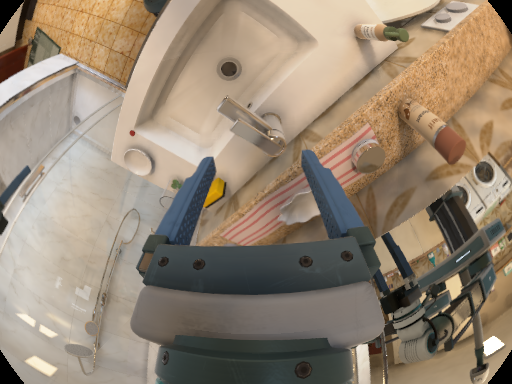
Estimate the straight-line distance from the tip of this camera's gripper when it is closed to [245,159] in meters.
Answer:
0.336

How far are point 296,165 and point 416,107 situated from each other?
10.54 inches

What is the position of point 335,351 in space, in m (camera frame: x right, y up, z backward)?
(0.019, -0.038, -0.029)

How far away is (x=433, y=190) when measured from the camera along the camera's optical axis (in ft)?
0.794

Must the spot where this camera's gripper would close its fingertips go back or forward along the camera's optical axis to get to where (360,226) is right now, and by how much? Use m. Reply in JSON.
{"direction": "back", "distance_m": 0.088}

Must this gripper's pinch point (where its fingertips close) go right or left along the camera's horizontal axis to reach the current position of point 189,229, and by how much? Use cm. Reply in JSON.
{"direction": "left", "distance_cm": 4.1}

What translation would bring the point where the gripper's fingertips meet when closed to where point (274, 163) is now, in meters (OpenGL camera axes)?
(0.048, 0.047, -0.310)

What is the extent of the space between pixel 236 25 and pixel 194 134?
34.2cm

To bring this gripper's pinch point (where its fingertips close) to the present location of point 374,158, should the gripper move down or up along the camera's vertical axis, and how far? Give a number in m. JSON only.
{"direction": "up", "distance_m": 0.035}

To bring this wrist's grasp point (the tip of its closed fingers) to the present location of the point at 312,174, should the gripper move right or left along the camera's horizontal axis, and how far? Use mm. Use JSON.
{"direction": "right", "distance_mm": 40}

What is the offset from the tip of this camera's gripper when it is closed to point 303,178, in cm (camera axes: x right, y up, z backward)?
(10.0, 0.0, -21.1)

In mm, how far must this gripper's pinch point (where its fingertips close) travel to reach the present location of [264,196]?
257

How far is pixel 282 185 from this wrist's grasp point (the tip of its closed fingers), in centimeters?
23.5

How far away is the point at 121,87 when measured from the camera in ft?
3.163

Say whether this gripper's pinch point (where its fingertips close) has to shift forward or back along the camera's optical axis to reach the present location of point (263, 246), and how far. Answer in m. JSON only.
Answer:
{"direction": "back", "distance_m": 0.102}

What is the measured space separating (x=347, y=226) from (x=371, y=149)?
27.8 centimetres

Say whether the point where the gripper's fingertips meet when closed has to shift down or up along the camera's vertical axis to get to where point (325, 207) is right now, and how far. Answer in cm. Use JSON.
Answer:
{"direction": "down", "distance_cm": 3.8}

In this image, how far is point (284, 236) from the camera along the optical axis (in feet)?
1.828

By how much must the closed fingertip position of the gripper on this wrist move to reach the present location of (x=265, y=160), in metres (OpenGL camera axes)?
(0.025, 0.058, -0.332)

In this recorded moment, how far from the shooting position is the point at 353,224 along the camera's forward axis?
0.259 feet
